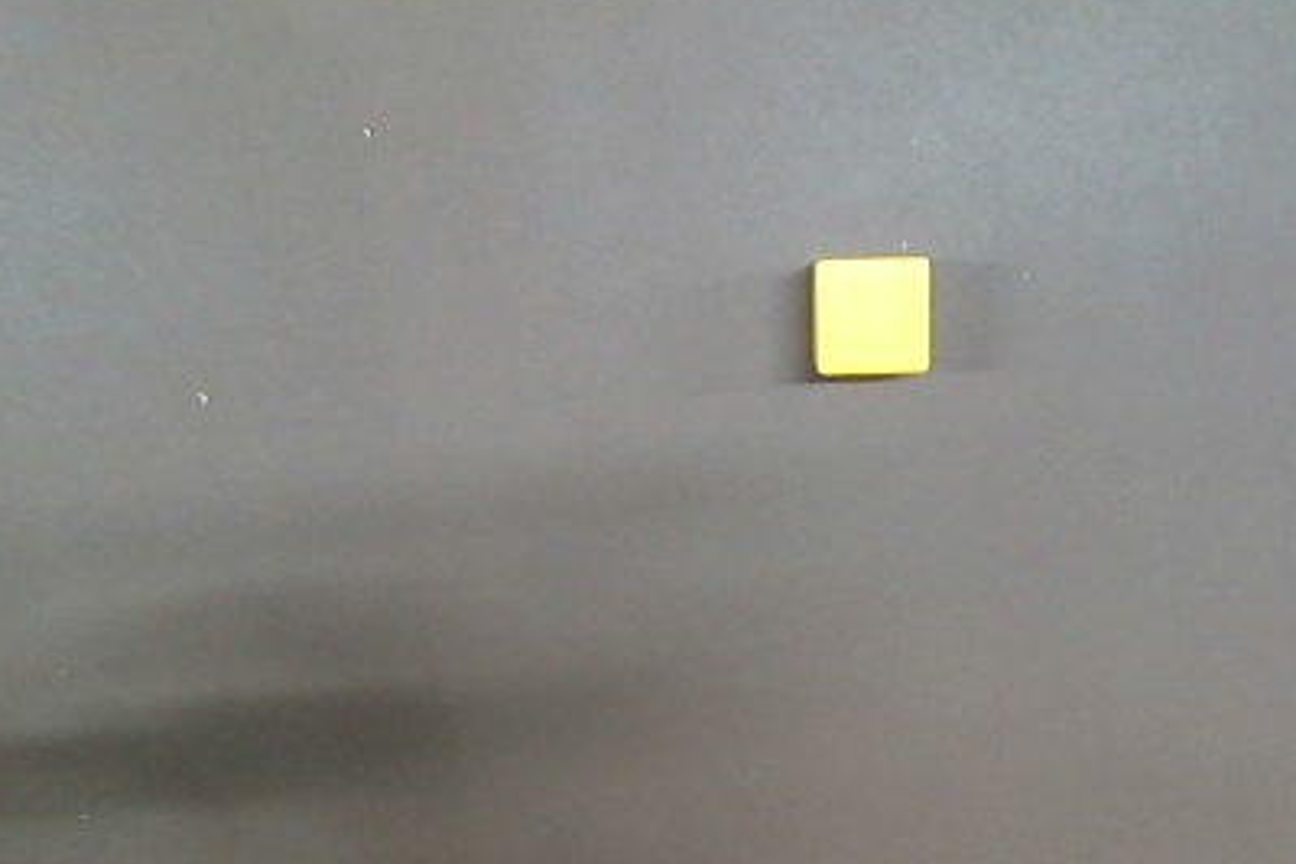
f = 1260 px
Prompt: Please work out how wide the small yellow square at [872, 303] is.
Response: About 5.3 centimeters.

